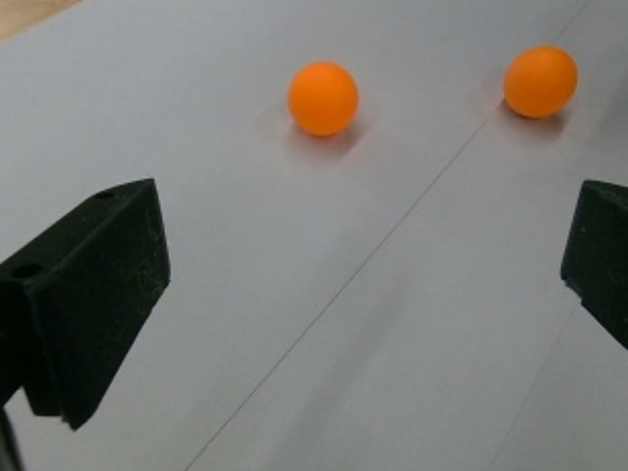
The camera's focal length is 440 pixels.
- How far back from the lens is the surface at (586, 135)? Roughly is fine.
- Estimated at 10 in.
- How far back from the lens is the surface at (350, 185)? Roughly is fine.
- Estimated at 10 in.
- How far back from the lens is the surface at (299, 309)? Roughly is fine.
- Estimated at 8 in.
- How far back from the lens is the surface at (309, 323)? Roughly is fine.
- Estimated at 8 in.
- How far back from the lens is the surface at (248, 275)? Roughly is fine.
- Estimated at 8 in.
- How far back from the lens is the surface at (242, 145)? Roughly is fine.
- Estimated at 10 in.
